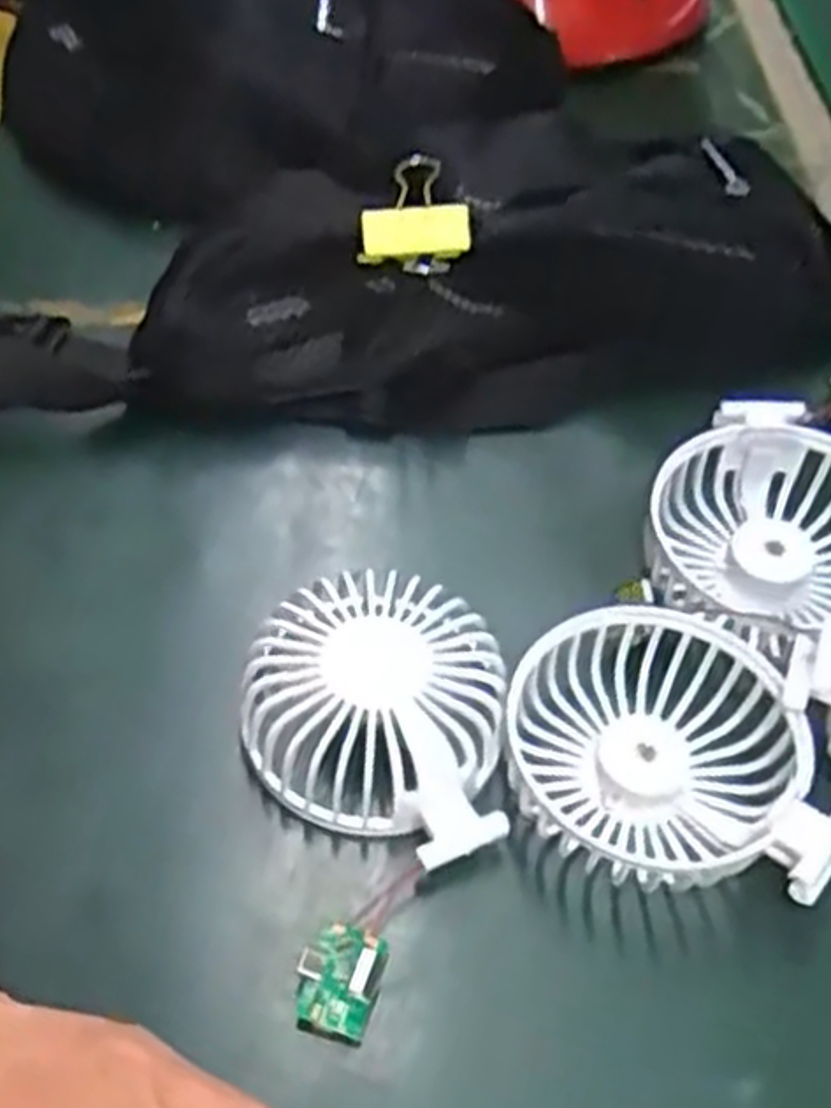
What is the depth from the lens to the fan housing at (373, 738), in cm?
39.4
